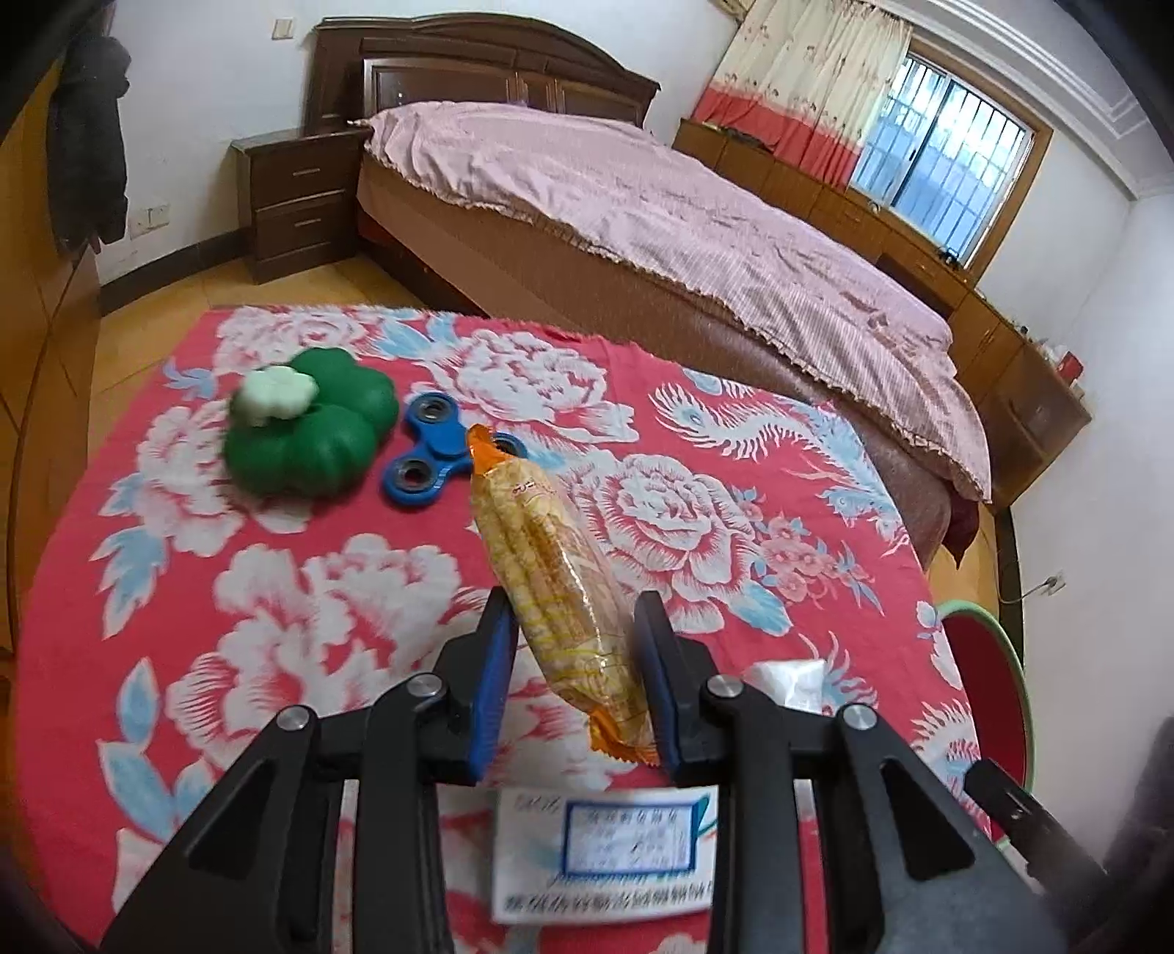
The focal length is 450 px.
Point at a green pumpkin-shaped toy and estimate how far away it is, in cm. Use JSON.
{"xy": [307, 422], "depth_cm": 17.3}
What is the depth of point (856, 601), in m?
0.232
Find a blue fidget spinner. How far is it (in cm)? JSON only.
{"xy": [413, 478], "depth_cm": 20.2}
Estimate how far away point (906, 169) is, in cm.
195.7
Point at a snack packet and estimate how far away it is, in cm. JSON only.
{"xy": [572, 610], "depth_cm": 10.3}
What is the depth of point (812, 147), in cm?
211.2
